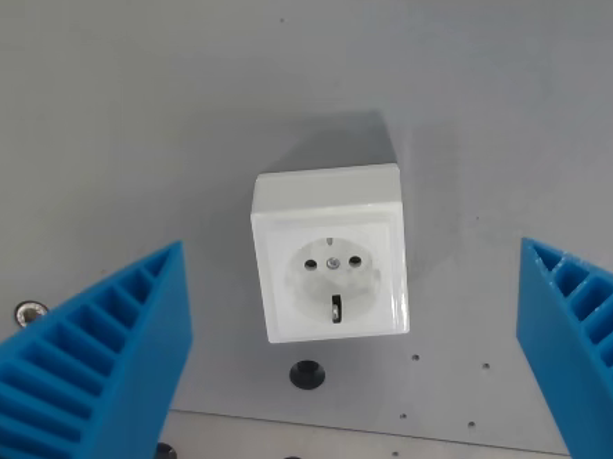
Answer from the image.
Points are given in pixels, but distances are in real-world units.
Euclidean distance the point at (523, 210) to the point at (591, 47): 8 cm
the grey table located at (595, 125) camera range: 36 cm
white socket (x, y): (330, 253)
